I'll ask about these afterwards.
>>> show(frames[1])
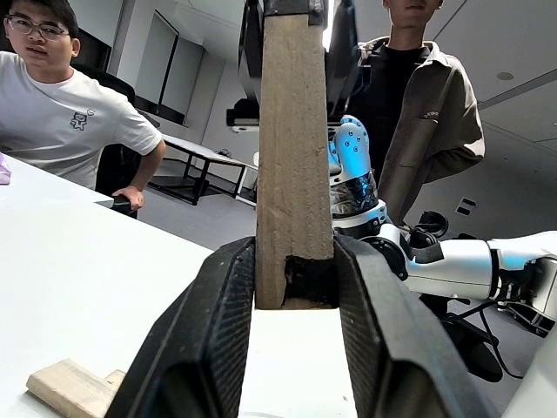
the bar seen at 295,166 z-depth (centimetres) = 9.8
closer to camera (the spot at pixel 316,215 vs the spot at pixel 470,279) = spot at pixel 316,215
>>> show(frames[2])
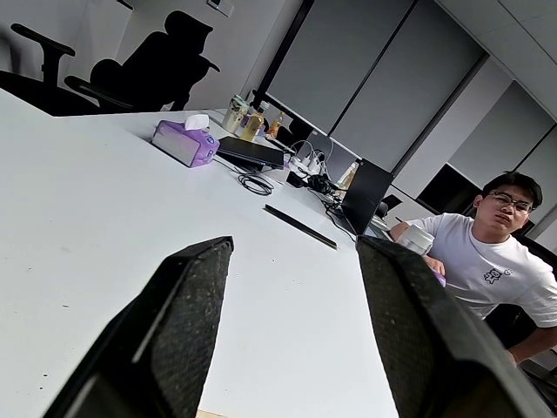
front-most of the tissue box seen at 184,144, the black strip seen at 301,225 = tissue box
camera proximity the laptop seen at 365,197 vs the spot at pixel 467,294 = laptop seen at 365,197
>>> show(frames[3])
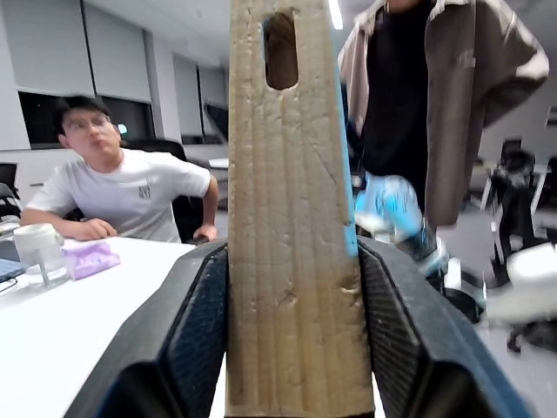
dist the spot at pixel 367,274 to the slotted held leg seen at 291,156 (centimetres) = 4.3
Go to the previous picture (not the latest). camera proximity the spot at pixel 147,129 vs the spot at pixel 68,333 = spot at pixel 68,333
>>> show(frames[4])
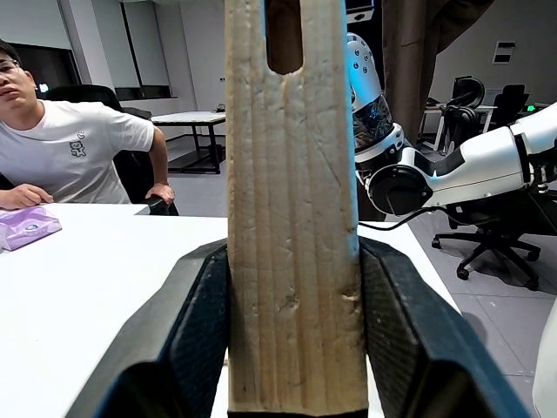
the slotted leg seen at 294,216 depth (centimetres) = 7.9
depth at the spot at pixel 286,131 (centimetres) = 8.0
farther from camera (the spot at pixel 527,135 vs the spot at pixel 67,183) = spot at pixel 67,183
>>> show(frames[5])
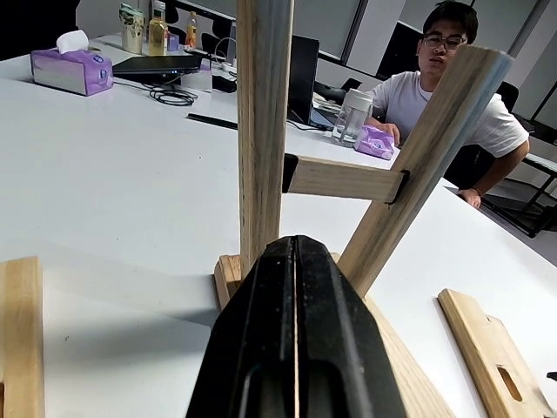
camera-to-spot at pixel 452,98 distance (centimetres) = 17.9
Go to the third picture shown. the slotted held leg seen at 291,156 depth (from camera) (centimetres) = 8.4
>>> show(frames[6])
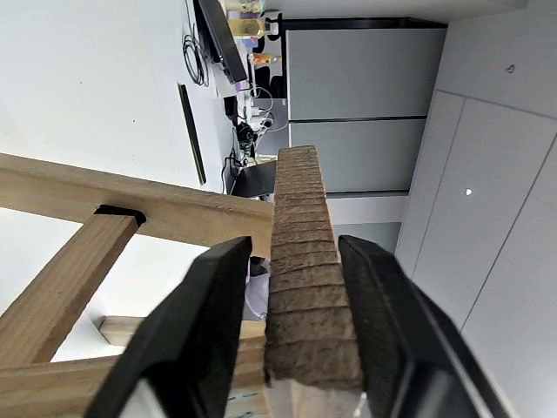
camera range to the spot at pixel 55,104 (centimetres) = 23.3
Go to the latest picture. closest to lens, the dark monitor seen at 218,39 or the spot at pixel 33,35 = spot at pixel 33,35
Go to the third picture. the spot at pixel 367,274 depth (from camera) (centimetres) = 7.5
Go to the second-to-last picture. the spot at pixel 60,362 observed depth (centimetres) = 15.3
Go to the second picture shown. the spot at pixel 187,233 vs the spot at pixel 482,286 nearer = spot at pixel 187,233
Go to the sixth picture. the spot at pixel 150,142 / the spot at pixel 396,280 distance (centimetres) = 43.0
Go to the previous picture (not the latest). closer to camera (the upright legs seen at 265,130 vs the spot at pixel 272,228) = upright legs seen at 265,130
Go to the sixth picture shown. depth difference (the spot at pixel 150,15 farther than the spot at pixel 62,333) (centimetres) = 29.3
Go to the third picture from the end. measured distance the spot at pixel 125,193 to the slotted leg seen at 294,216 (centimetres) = 135.4
